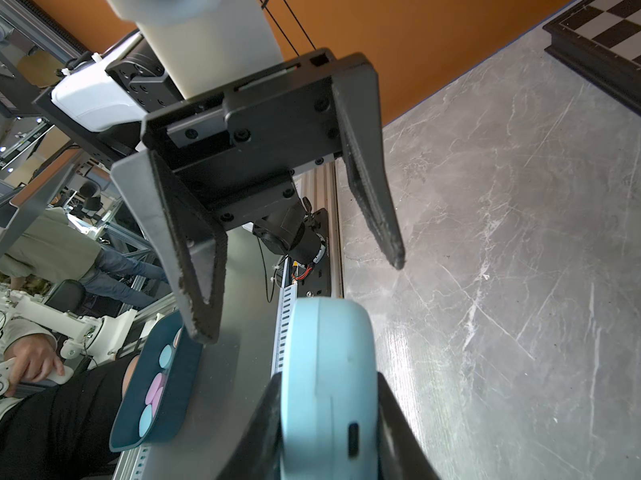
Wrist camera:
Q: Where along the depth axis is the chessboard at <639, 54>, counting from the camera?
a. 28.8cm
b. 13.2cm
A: a
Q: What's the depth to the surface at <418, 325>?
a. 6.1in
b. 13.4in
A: b
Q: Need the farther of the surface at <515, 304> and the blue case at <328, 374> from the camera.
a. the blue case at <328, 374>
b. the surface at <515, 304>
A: b
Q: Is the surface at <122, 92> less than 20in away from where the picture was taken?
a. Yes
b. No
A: a
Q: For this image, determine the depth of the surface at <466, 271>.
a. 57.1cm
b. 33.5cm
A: b
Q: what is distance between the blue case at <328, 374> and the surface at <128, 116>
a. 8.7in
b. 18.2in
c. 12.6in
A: c
